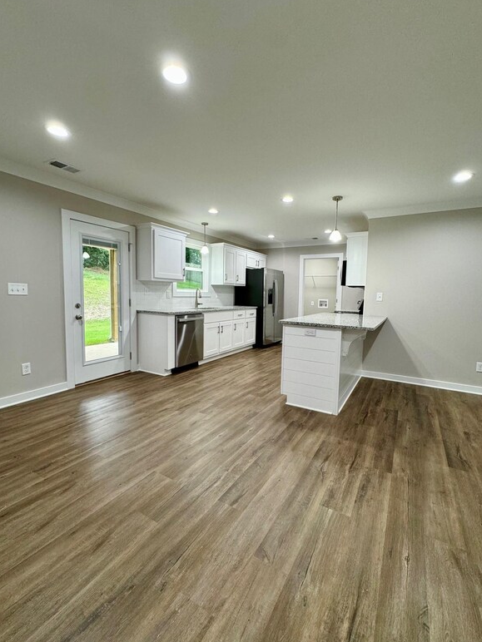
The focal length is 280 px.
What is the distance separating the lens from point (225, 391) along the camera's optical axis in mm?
3599

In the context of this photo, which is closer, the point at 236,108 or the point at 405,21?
the point at 405,21

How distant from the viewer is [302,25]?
1300mm

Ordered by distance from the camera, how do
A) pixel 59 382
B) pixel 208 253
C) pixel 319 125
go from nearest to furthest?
pixel 319 125, pixel 59 382, pixel 208 253

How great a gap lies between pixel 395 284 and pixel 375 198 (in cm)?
127

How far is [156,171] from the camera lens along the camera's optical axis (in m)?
3.03

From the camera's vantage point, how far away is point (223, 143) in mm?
2373

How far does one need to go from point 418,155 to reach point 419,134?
402 millimetres

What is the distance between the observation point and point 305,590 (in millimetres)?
1190

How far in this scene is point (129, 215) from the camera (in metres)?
4.15

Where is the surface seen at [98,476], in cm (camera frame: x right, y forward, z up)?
(-95, 192, -104)

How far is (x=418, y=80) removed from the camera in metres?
1.58

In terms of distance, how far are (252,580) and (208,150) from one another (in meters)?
2.97

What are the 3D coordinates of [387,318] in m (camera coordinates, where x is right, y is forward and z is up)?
(2.20, 4.15, 0.04)

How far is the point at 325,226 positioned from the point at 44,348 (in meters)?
4.80

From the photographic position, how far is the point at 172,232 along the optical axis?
14.6 ft

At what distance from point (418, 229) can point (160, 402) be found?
4108mm

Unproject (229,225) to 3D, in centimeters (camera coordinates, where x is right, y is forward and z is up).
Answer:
(-21, 539, 185)

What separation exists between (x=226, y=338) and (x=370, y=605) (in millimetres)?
4503

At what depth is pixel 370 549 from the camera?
1.38m

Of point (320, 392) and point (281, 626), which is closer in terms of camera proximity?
point (281, 626)

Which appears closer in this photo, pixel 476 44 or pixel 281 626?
pixel 281 626

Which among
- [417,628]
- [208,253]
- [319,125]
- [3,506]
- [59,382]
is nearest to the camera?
[417,628]
